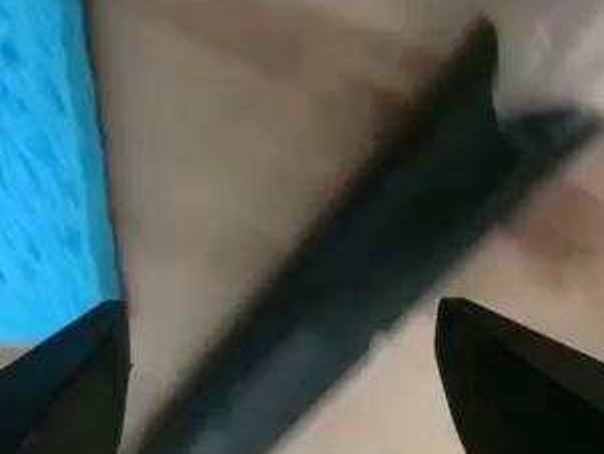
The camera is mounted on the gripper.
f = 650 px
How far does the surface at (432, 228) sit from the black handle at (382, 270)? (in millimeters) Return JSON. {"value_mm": 15}
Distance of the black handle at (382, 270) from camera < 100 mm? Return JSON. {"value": false}
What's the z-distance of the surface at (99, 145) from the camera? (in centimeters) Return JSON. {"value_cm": 15.0}
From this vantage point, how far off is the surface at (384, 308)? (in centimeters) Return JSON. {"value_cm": 15.4}
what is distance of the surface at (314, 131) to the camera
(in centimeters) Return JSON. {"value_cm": 14.8}
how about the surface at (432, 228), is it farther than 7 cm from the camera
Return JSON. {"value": true}
